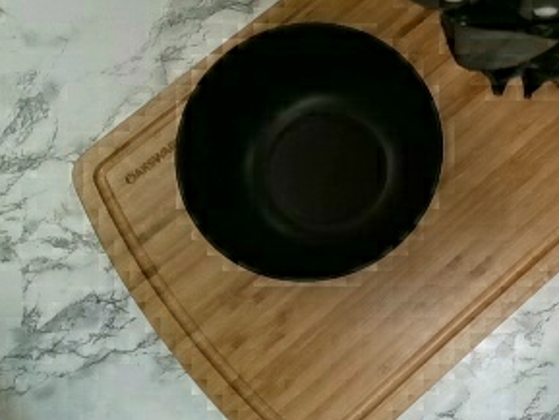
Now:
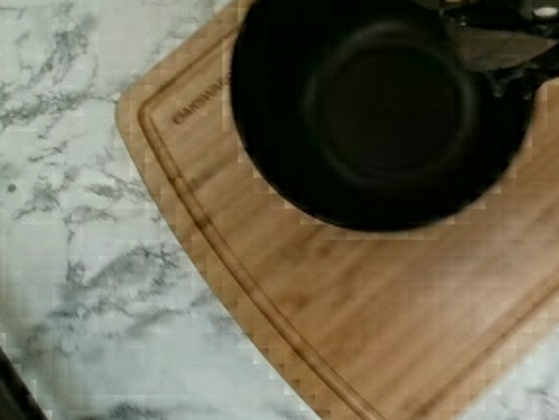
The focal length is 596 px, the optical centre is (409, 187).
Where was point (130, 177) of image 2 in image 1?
[85, 230]
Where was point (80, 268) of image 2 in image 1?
[35, 314]
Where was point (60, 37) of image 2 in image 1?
[24, 103]
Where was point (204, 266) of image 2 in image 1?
[149, 311]
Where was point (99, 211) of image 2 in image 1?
[55, 262]
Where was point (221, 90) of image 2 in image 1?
[170, 153]
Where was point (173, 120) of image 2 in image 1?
[125, 180]
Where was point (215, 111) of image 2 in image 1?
[165, 171]
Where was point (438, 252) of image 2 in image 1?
[361, 295]
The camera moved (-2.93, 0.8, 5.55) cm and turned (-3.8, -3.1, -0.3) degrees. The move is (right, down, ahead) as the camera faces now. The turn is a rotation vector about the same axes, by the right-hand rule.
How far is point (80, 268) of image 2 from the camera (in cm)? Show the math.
In image 1: (35, 314)
Lens distortion: small
Without the rotation = (35, 314) rotated by (3.8, 3.1, 0.3) degrees = (82, 268)
Shift in x = 82 − 80 = 2 px, too small to triangulate
Depth ≈ 40.7 cm
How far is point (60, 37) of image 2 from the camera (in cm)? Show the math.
In image 1: (24, 103)
Lens distortion: small
Without the rotation = (24, 103) rotated by (3.8, 3.1, 0.3) degrees = (65, 64)
Shift in y = 64 − 37 = 27 px
Pixels from centre = 64 − 187 = -123 px
Depth = (focal length × move down − pixels from centre × move ahead) / shift = (596 × 0.8 − (-123) × 5.55) / 27 = (476.8 − (-682.65)) / 27 = 1159.45 / 27 = 42.9 cm
